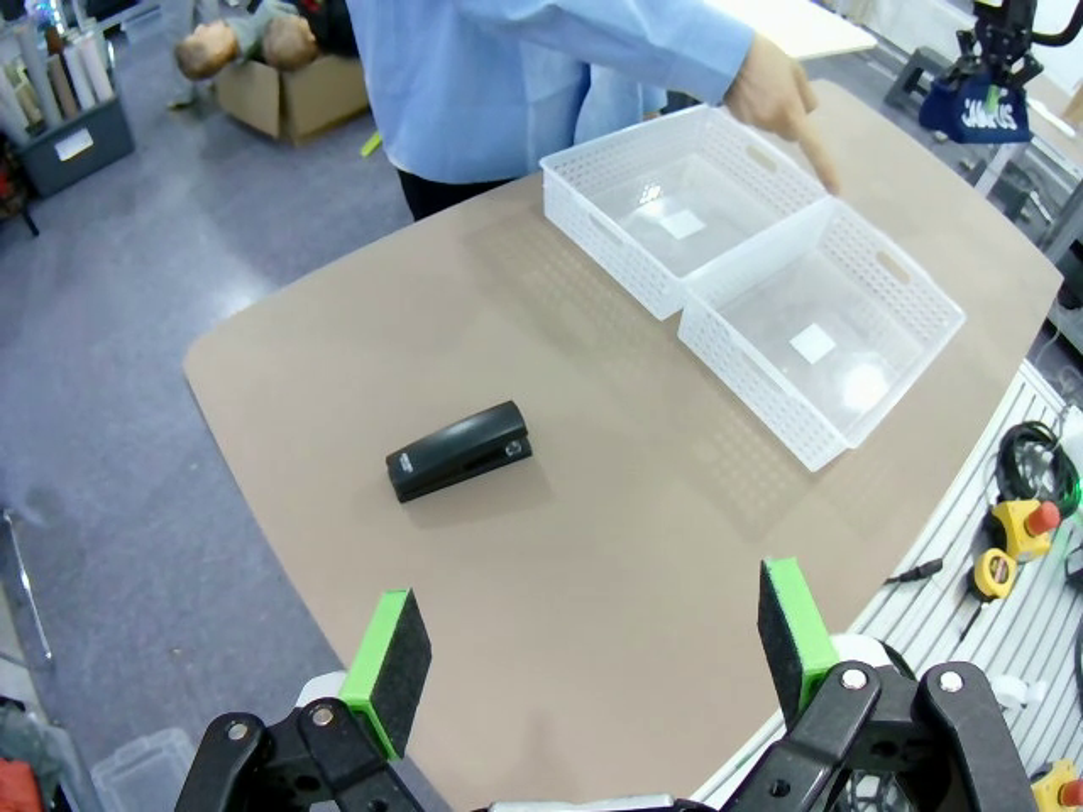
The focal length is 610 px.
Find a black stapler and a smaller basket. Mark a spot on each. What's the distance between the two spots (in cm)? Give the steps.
Black stapler: pixel (461, 454), depth ≈ 47.5 cm
Smaller basket: pixel (601, 227), depth ≈ 59.4 cm
Difference across the image ≈ 25.0 cm
Depth difference = 59.4 - 47.5 = 11.9 cm
Straight-line distance = √(difference across the image² + depth difference²) = √(25.0² + 11.9²) = 27.7 cm
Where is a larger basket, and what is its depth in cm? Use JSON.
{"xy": [764, 383], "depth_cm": 52.9}
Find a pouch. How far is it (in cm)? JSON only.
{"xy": [985, 110], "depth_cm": 55.6}
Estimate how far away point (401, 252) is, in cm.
63.2
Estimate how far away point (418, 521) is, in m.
0.487
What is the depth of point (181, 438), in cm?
147.6
